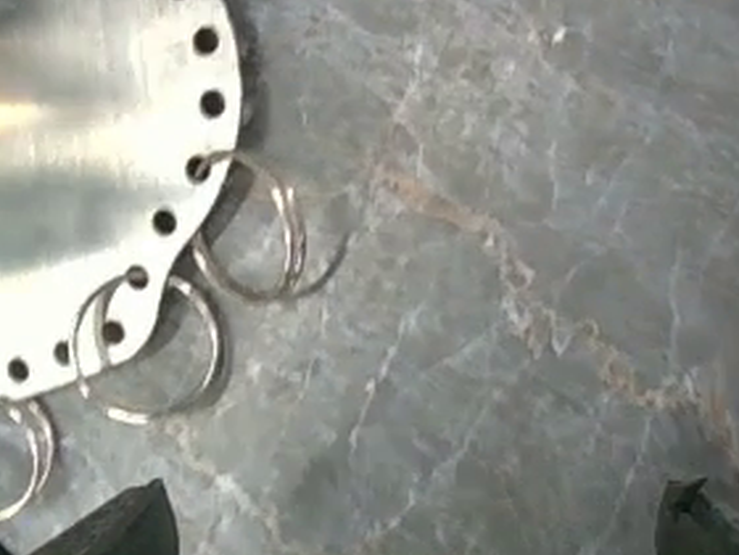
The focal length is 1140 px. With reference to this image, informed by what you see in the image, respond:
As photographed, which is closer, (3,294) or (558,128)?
(558,128)

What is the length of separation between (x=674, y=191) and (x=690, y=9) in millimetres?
24

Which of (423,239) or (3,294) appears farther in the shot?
(3,294)

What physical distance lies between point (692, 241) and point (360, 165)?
4.8 centimetres

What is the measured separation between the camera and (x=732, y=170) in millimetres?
149

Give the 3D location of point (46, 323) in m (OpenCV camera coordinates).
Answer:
(-0.052, 0.008, 0.187)

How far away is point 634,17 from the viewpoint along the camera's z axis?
15.3cm

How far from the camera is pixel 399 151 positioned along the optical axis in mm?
165

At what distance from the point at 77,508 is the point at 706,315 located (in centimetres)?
10.5

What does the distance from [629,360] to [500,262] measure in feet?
0.074

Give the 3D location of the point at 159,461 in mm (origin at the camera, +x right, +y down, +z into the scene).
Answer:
(-33, 29, 181)

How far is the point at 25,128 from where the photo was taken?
187mm

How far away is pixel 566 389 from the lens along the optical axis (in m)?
0.158

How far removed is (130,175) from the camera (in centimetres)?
18.0

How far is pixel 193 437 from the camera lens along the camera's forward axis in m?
0.179

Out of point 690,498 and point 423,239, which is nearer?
point 690,498

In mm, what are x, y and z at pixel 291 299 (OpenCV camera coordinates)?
(-11, 4, 172)

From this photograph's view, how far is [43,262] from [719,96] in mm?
107

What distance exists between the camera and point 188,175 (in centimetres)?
17.6

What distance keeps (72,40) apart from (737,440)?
11.6cm

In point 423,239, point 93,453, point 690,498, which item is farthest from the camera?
point 93,453

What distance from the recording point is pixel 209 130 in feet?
0.571

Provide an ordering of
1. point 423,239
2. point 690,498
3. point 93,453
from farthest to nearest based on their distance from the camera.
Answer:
1. point 93,453
2. point 423,239
3. point 690,498
